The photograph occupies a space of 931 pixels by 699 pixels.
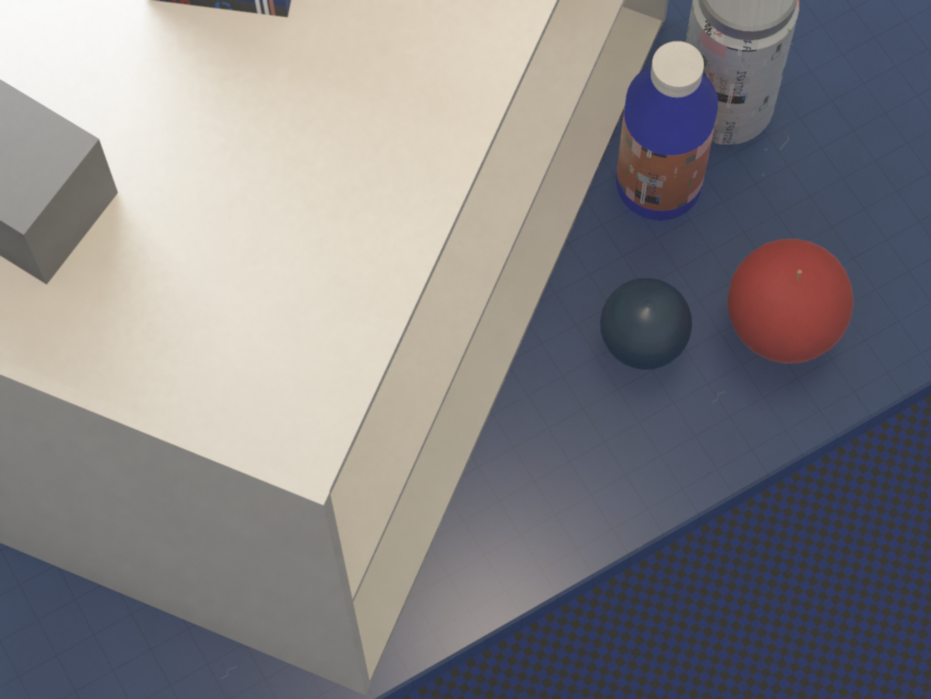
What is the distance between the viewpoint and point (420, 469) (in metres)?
1.39

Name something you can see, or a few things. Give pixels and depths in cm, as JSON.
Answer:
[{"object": "ball", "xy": [645, 323], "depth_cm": 137.0}]

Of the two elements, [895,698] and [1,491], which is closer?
[1,491]

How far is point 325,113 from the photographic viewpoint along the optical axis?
1067mm

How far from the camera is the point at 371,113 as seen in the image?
1.07m

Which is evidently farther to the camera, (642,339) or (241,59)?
(642,339)

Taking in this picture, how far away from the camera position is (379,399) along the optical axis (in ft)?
3.97

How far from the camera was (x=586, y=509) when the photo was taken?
1384 millimetres

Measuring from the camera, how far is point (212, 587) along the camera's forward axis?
1.25m

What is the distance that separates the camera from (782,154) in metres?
1.47

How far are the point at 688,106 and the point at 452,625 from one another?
0.34 meters

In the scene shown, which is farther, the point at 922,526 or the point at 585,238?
the point at 922,526

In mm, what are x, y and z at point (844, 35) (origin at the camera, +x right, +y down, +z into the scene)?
(252, -209, 1503)

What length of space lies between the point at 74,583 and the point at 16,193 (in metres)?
0.43

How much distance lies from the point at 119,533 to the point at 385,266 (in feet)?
0.89

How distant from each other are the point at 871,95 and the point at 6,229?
0.69 meters

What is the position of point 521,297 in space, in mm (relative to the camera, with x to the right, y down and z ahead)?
(36, -33, 1428)

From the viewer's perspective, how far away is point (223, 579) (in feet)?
3.99
